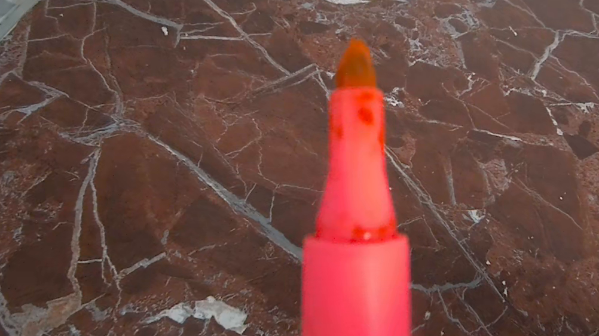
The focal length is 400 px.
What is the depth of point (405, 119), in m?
0.330
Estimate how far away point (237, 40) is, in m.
0.338
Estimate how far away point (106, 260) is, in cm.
24.0
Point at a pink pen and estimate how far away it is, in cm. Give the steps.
Pixel: (354, 275)
Opposite edges: (302, 272), (409, 272)
Apparent span = 409 - 302 = 107 px
Real span: about 1.4 cm
Depth = focal length * real span / apparent span = 400 * 1.4 / 107 = 5.2 cm
